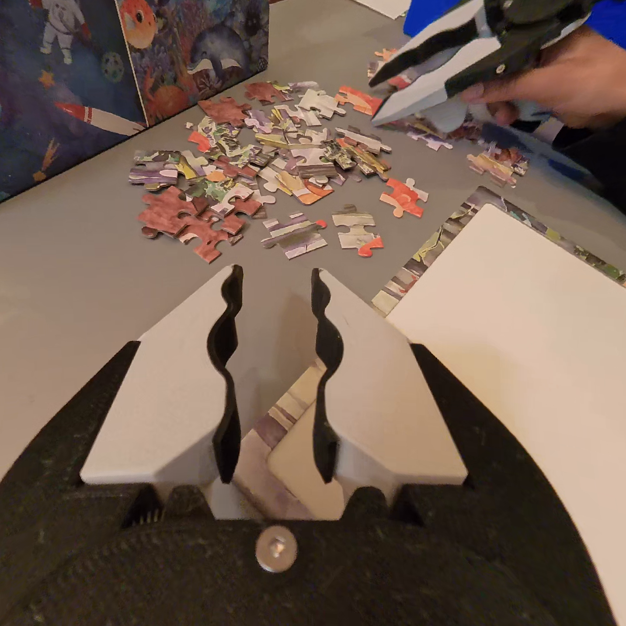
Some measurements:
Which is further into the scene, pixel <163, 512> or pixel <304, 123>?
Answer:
pixel <304, 123>
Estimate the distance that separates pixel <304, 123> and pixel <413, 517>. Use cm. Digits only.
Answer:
31.3
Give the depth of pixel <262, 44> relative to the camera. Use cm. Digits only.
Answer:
31.2
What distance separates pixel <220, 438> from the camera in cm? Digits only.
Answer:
6.9
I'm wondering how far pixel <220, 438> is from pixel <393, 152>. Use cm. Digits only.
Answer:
30.3
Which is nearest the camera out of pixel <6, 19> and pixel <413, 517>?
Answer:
pixel <413, 517>
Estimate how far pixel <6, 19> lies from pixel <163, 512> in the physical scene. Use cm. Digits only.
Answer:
23.5
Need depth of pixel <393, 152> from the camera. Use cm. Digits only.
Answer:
30.9
